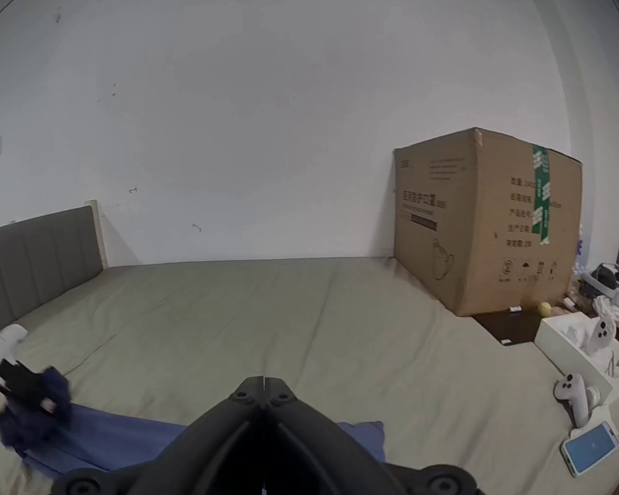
The spot at pixel (483, 241) and the spot at pixel (167, 89): which of them is farther from the lens? the spot at pixel (167, 89)
What distance separates the spot at pixel (167, 89) from the spot at pixel (483, 241), in centimeters? A rough figure will do. Say it as you would aloud. one hundred thirty-nine centimetres
Measure how much further back the spot at pixel (166, 80) is relative to the spot at pixel (69, 289). Report lengths in centimeters. A rough figure will do. Say it as you would aloud. fifteen centimetres
How far from the spot at pixel (69, 289) is the spot at pixel (74, 80), in centimeters? A rough figure will do. Say it as you would aloud. one hundred twenty-two centimetres
Tell me if the spot at pixel (273, 101) is nearer to the camera than 200 centimetres. Reply YES or NO. YES
